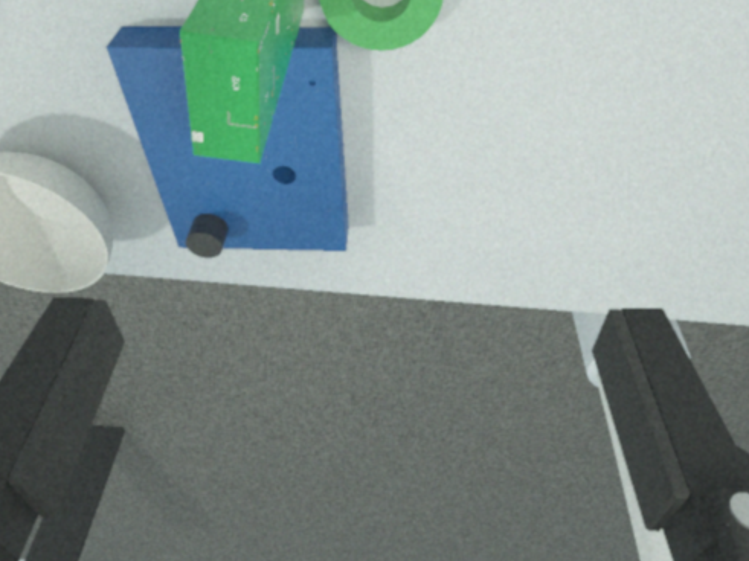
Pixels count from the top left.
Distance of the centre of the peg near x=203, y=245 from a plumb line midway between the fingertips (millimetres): 245
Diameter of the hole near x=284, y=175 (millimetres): 16
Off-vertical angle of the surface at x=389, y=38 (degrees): 90
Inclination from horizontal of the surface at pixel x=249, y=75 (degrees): 3
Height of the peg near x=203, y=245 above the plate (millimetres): 20
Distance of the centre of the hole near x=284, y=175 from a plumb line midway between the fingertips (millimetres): 173
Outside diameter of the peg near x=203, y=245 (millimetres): 26
